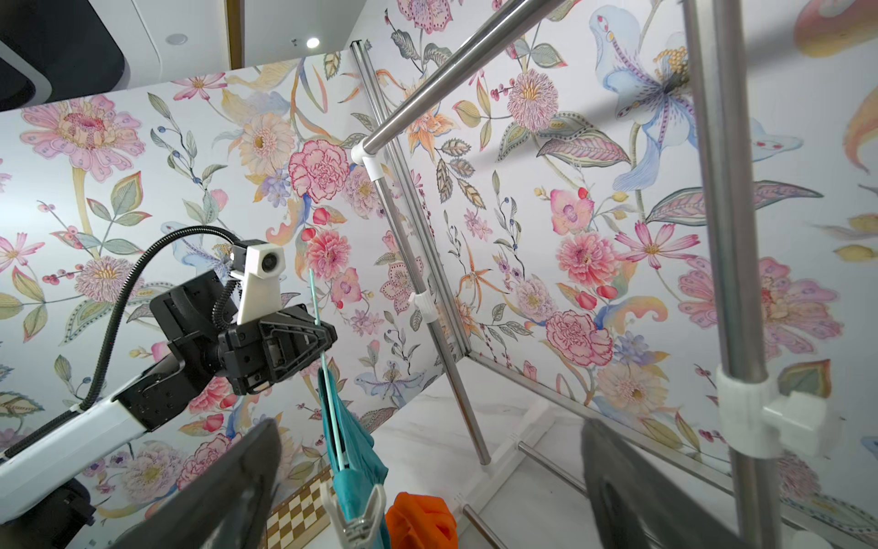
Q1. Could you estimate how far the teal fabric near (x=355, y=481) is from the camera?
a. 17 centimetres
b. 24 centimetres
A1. b

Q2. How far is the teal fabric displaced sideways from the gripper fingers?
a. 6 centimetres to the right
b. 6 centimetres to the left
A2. b

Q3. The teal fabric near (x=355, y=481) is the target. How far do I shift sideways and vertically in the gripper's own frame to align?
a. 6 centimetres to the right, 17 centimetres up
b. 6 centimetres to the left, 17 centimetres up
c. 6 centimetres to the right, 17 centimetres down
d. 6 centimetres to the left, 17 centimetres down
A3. d

